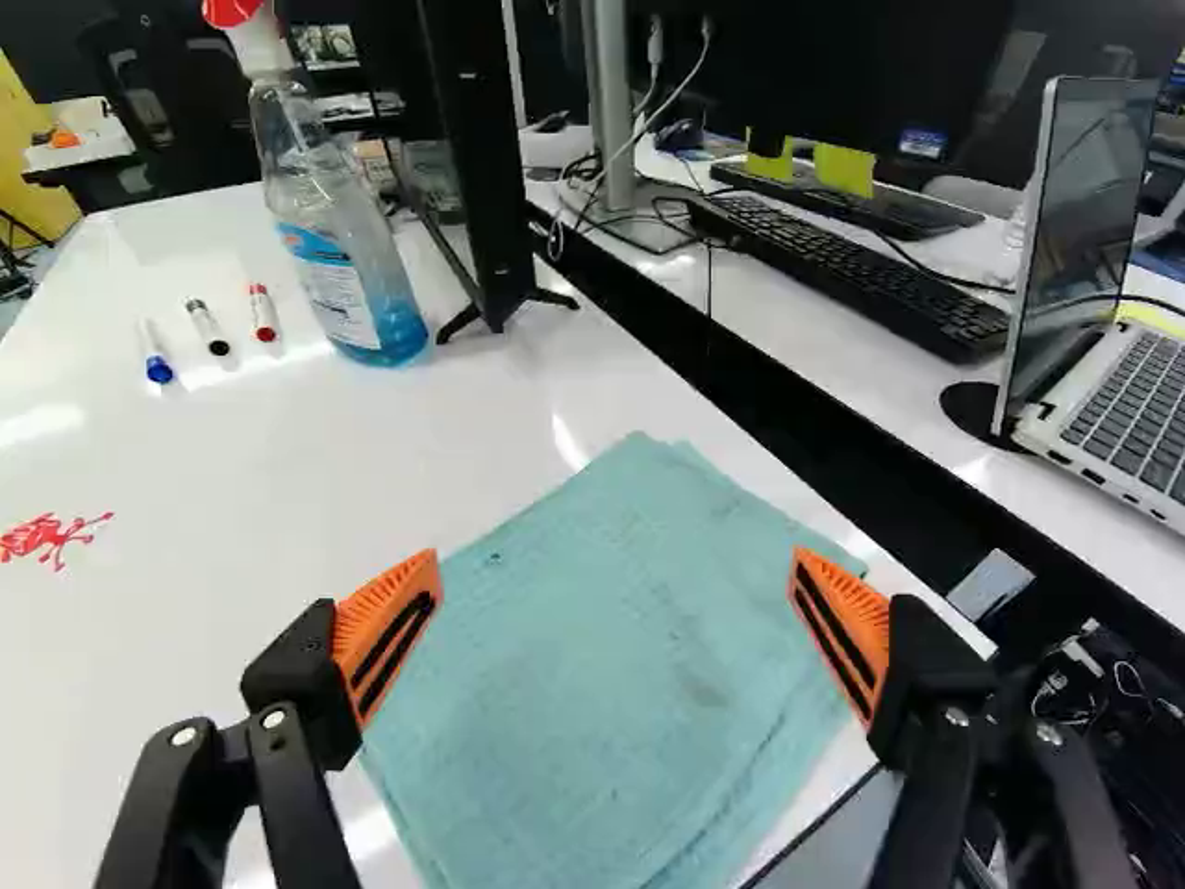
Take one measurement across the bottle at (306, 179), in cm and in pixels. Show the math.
Real size ≈ 6.8 cm
Endpoints: (265, 199), (345, 162)
Apparent size = sqrt((345 - 265)^2 + (199 - 162)^2) = 88 px
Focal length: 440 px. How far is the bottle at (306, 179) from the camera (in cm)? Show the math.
Distance = focal length * real size / apparent size = 440 * 6.8 / 88 = 34.0 cm
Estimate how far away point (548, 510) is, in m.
0.28
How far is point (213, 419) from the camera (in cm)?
36.1
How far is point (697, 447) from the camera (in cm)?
34.2
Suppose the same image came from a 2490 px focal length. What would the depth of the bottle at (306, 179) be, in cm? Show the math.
Distance = focal length * real size / apparent size = 2490 * 6.8 / 88 = 192.4 cm
